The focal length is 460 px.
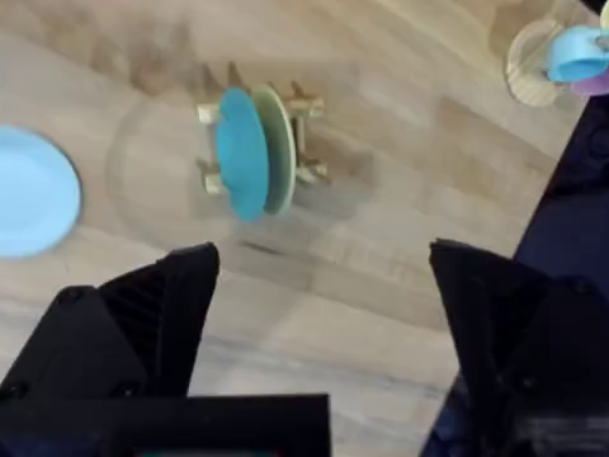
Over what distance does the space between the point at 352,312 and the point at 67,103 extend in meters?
0.374

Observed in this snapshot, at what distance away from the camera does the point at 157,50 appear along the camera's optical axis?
0.424 m

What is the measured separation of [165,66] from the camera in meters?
0.430

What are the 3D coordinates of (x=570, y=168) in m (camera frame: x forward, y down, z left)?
(1.710, -0.228, -1.003)

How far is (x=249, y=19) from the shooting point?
1.445 feet

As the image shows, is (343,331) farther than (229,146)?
Yes

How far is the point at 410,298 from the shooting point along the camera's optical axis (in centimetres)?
59.0

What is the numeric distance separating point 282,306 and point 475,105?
328mm

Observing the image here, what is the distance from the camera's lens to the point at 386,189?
537 mm

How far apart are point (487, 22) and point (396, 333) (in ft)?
1.278

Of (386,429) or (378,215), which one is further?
(386,429)

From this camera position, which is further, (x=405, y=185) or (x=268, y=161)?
(x=405, y=185)

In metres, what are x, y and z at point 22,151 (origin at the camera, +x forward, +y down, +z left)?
(0.409, -0.067, 0.244)

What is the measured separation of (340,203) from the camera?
52.3cm

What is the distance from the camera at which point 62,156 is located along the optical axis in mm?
418

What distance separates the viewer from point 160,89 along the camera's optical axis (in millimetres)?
434

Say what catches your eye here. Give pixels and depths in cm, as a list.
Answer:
- small wooden dish rack [310, 104]: 46.6 cm
- cream-yellow plate [281, 147]: 37.5 cm
- darker teal plate [241, 152]: 40.9 cm

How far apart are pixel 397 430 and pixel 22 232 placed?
0.517m
